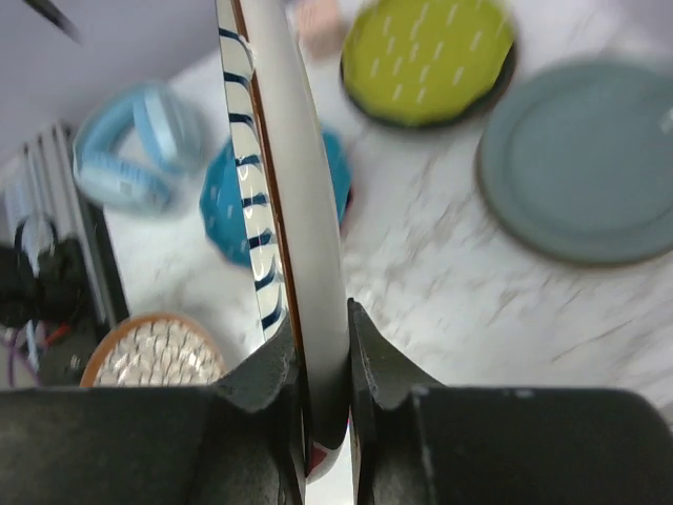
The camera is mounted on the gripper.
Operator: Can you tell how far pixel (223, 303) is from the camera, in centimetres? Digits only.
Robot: 50.5
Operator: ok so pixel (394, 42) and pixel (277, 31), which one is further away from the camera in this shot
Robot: pixel (394, 42)
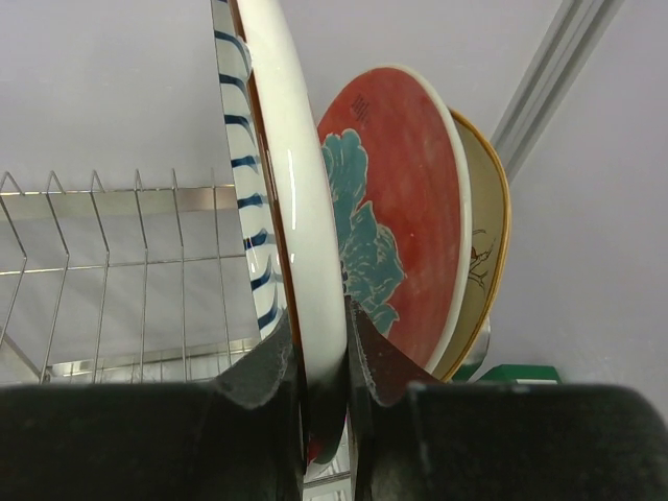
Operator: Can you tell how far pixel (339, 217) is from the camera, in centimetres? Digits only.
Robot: 31.5
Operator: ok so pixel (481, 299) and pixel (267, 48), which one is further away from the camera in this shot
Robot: pixel (481, 299)
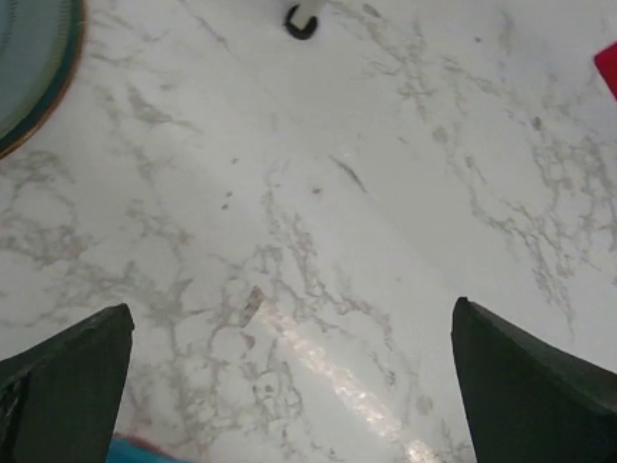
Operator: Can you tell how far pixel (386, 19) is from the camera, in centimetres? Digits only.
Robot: 42.7
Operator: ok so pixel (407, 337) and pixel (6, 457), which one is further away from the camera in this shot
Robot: pixel (407, 337)
